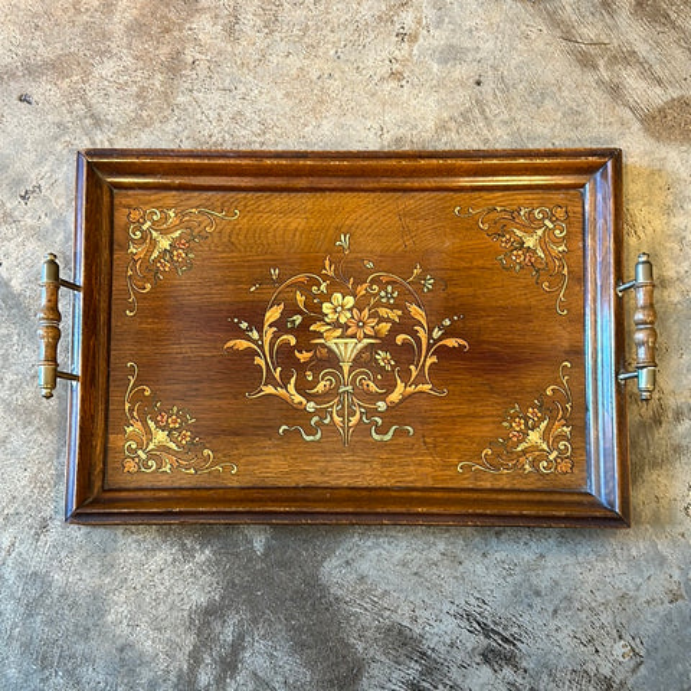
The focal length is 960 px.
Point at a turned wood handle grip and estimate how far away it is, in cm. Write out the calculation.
Location: (644, 327)
Edges: (642, 252), (644, 399)
Size in pixels = √((644 − 642)² + (399 − 252)²) = 147 px
Real size ≈ 13.0 cm
Distance = focal length × real size / size in pixels = 960 × 13.0 / 147 = 84.9 cm
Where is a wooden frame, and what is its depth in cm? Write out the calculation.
Location: (360, 180)
Edges: (75, 331), (619, 344)
Size in pixels = √((619 − 75)² + (344 − 331)²) = 544 px
Real size ≈ 50.8 cm
Distance = focal length × real size / size in pixels = 960 × 50.8 / 544 = 89.6 cm
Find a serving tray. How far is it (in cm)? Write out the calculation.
Location: (344, 340)
Edges: (46, 340), (651, 327)
Size in pixels = √((651 − 46)² + (340 − 327)²) = 605 px
Real size ≈ 56.7 cm
Distance = focal length × real size / size in pixels = 960 × 56.7 / 605 = 90.0 cm
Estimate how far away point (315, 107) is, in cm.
93.4
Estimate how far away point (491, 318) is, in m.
0.90
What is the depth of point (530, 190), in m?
0.91
